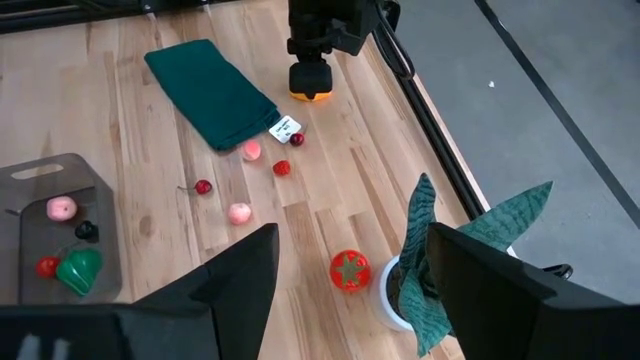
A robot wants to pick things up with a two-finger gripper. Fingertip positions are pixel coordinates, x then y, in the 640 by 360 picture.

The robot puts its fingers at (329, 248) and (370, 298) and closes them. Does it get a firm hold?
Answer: Yes

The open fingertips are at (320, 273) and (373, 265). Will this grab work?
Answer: Yes

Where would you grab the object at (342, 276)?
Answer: [[328, 253], [369, 293]]

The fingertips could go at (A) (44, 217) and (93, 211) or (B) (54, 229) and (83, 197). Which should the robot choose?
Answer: A

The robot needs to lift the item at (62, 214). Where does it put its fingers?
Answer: [[45, 217], [92, 204]]

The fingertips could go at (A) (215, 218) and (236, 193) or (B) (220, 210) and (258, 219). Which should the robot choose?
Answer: B

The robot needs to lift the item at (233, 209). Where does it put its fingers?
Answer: [[222, 223], [256, 207]]

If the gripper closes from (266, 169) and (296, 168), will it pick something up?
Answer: Yes

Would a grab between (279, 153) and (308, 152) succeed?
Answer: No

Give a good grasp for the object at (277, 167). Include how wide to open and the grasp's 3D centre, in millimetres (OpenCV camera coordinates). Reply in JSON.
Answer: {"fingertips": [[266, 171], [297, 169]], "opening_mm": 50, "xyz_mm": [-71, -16, 519]}

